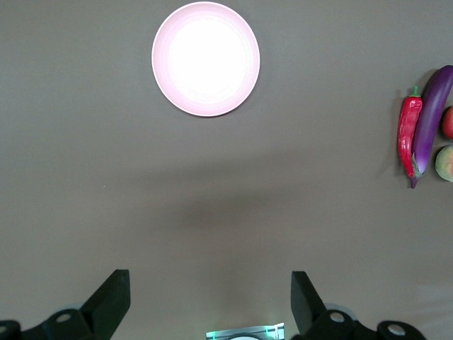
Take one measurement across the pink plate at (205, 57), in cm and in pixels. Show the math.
Physical size ≈ 19.7 cm
Edges: (157, 83), (253, 35)
Size in pixels = √((253 - 157)² + (83 - 35)²) = 107 px
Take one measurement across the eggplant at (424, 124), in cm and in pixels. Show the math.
Physical size ≈ 4.1 cm
Edges: (417, 122), (437, 128)
Size in pixels = √((437 - 417)² + (128 - 122)²) = 21 px
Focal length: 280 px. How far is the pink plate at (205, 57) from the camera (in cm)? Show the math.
Depth = focal length · physical size / size in pixels = 280 · 19.7 / 107 = 51.6 cm
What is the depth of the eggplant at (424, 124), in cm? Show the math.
Depth = focal length · physical size / size in pixels = 280 · 4.1 / 21 = 54.7 cm
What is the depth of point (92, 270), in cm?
61.1
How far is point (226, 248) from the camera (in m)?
0.614
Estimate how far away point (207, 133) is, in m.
0.552
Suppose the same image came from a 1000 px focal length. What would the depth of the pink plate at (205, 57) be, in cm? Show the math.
Depth = focal length · physical size / size in pixels = 1000 · 19.7 / 107 = 184.1 cm
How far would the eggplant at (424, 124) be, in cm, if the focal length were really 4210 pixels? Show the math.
Depth = focal length · physical size / size in pixels = 4210 · 4.1 / 21 = 822.0 cm
